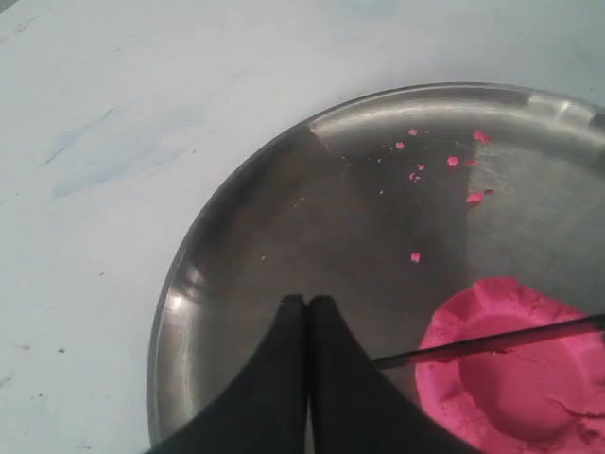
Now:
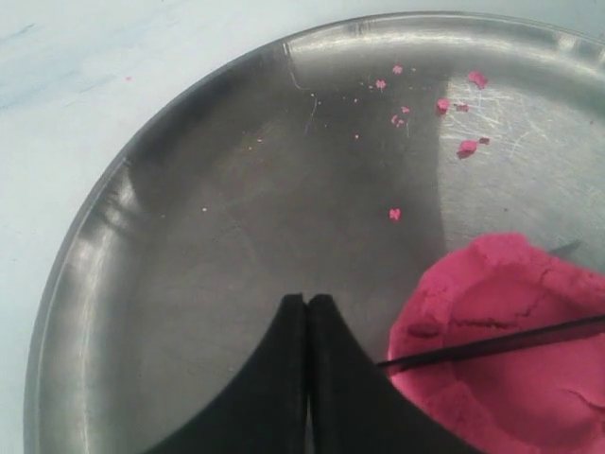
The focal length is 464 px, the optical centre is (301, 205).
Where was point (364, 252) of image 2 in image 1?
[392, 291]
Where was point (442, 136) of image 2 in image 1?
[453, 189]
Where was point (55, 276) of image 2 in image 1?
[156, 317]
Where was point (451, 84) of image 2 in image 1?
[458, 143]
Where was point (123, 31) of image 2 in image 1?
[188, 109]
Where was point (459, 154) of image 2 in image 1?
[468, 204]
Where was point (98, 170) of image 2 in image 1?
[180, 230]
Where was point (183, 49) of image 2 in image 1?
[238, 122]
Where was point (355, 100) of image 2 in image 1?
[379, 160]
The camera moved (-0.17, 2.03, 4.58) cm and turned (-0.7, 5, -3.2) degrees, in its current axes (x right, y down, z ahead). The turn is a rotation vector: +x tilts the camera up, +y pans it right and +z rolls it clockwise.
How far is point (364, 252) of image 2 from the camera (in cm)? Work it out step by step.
Match in image 1: (392, 291)
Lens distortion: small
Without the rotation = (392, 291) rotated by (0.7, -5, 3.2) degrees = (346, 288)
Disparity in y = 288 - 252 = 36 px
Pixels from centre = 288 - 205 = 83 px
Depth = (focal length * move down - pixels from centre * move ahead) / disparity = (464 * 2.03 - 83 * 4.58) / 36 = (941.92 - 380.14) / 36 = 561.78 / 36 = 15.6 cm
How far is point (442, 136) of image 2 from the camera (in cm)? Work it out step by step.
Match in image 1: (453, 189)
Lens distortion: small
Without the rotation = (453, 189) rotated by (0.7, -5, 3.2) degrees = (410, 191)
Disparity in y = 191 - 136 = 55 px
Pixels from centre = 191 - 205 = -14 px
Depth = (focal length * move down - pixels from centre * move ahead) / disparity = (464 * 2.03 - (-14) * 4.58) / 55 = (941.92 - (-64.12)) / 55 = 1006.04 / 55 = 18.3 cm
